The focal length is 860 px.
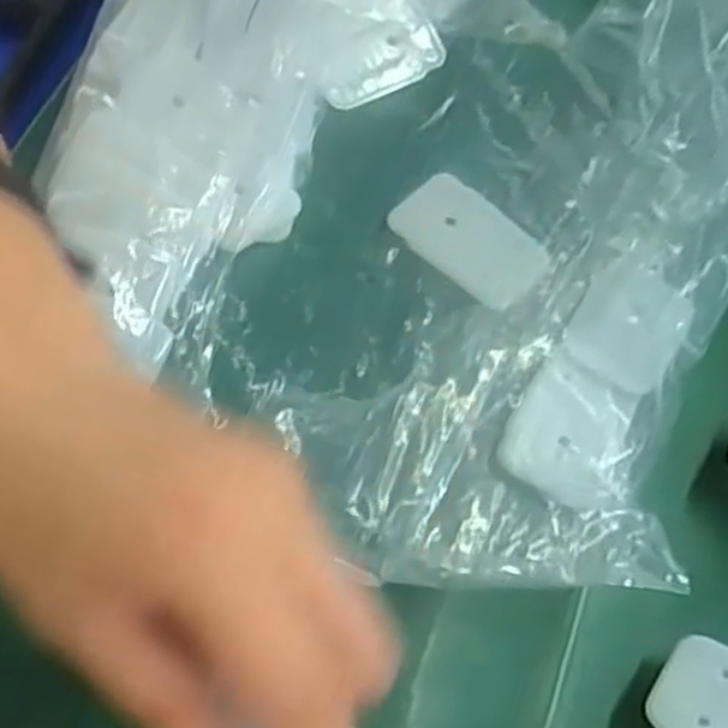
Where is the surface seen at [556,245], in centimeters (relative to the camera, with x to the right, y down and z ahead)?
(8.3, -5.1, 40.5)

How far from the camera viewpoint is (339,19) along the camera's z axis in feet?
1.393

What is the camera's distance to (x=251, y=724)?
168 mm

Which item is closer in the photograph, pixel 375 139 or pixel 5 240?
pixel 5 240

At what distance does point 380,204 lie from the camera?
40.2 centimetres

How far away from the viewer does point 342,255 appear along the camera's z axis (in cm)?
39.2

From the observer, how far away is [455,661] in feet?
1.020

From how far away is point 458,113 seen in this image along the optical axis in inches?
17.40

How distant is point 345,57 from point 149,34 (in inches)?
3.62

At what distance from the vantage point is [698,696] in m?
0.306

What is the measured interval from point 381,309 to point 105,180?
0.418 ft

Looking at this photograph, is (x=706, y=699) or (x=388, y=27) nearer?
(x=706, y=699)

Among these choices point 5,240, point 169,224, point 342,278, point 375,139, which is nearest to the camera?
point 5,240

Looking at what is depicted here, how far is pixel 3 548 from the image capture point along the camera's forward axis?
0.179 metres

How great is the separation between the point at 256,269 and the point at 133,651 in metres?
0.229

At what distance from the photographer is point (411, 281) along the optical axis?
388 millimetres

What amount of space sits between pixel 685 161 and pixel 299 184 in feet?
0.503

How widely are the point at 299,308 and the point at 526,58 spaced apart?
0.579 feet

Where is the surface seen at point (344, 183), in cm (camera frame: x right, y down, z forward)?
(-1.1, -8.1, 40.6)

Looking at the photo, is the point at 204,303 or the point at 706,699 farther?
the point at 204,303

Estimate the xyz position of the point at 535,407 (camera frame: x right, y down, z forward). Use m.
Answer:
(0.064, 0.018, 0.341)

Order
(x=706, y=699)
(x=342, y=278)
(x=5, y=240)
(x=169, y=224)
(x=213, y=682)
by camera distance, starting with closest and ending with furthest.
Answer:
(x=213, y=682) → (x=5, y=240) → (x=706, y=699) → (x=169, y=224) → (x=342, y=278)

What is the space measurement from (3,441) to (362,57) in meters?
0.313
